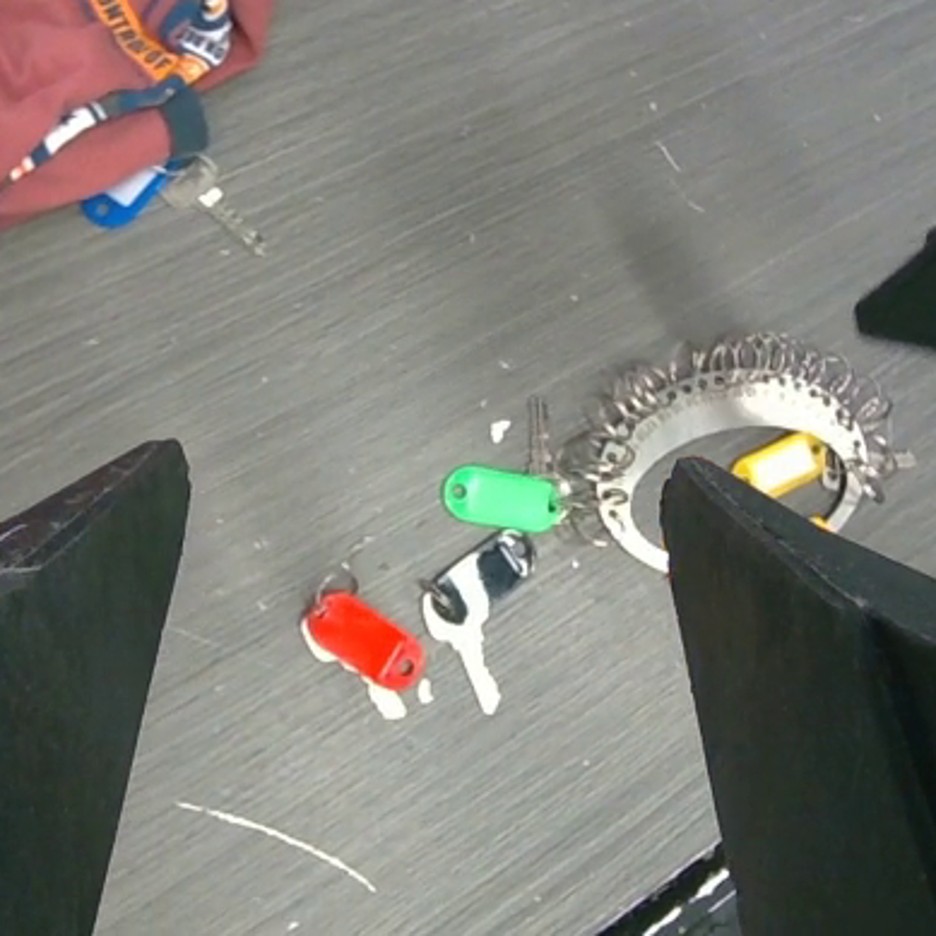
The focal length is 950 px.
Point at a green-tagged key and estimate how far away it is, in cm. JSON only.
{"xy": [504, 496], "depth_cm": 37.8}
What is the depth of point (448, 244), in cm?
39.6
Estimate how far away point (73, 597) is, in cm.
10.3
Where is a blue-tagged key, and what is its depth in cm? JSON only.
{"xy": [123, 203], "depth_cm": 36.0}
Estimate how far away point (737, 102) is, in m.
0.448
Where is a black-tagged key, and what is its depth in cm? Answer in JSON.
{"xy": [480, 588], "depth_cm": 37.0}
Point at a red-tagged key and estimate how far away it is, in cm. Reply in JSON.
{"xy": [359, 641], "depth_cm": 35.1}
